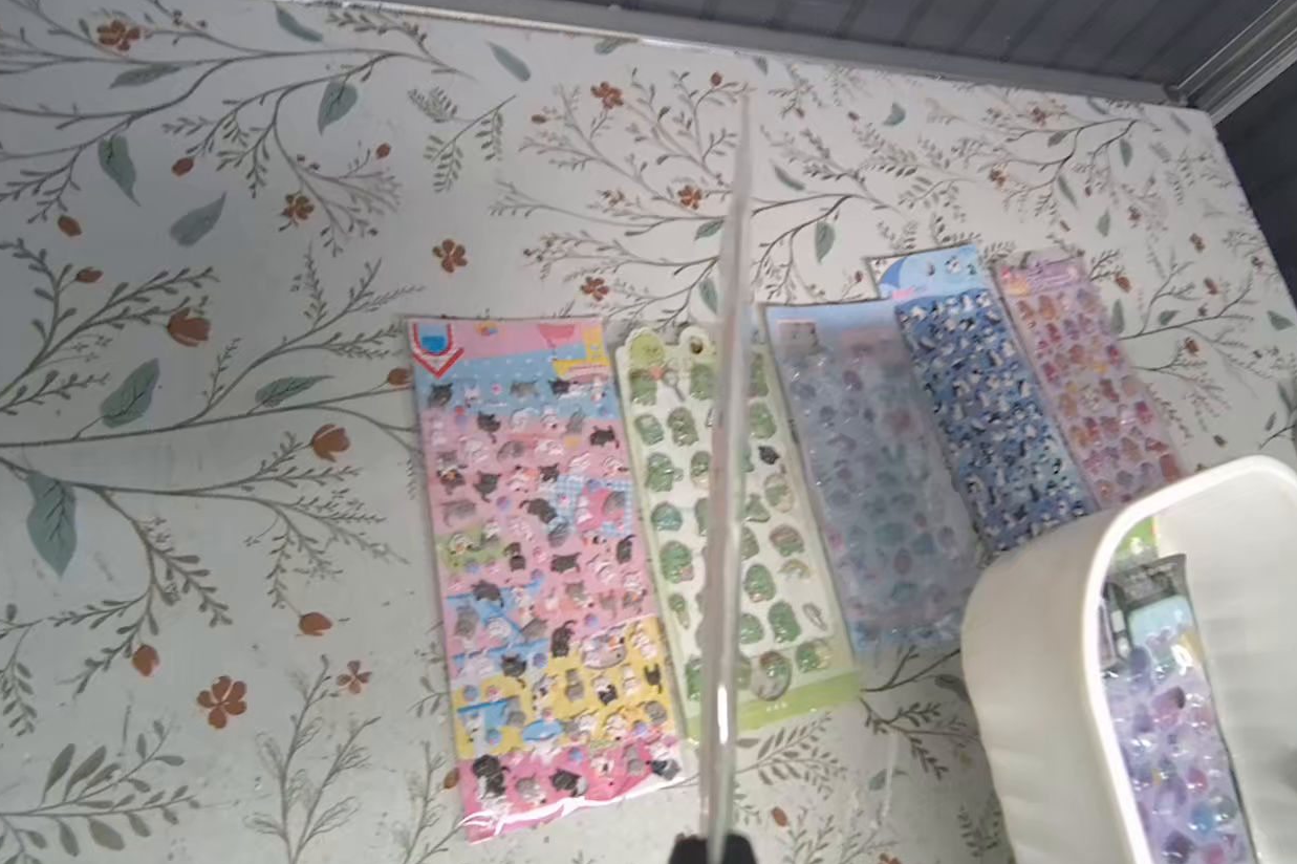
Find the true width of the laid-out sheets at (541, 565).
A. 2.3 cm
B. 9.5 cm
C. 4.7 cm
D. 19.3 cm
B
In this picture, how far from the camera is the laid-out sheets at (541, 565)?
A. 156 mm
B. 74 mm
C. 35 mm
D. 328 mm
D
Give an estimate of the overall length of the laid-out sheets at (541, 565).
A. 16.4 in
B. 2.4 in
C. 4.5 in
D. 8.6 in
D
